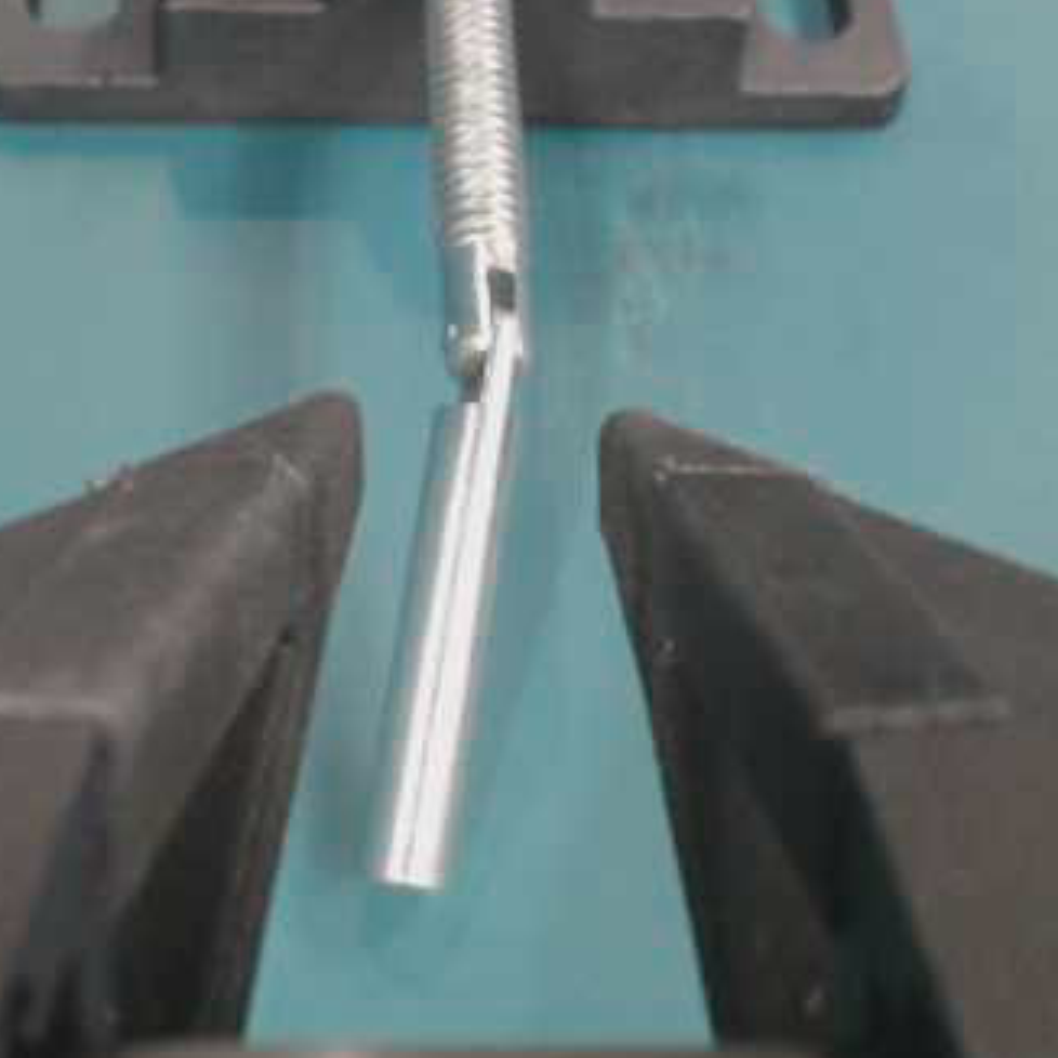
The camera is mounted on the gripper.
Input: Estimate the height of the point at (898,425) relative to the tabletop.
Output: 0.0 in.
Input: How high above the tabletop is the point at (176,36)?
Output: 0.8 in.
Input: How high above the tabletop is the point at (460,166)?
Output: 1.8 in.
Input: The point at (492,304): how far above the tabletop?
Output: 1.8 in.
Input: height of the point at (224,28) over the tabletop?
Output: 0.9 in.
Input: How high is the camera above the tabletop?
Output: 10.2 in.
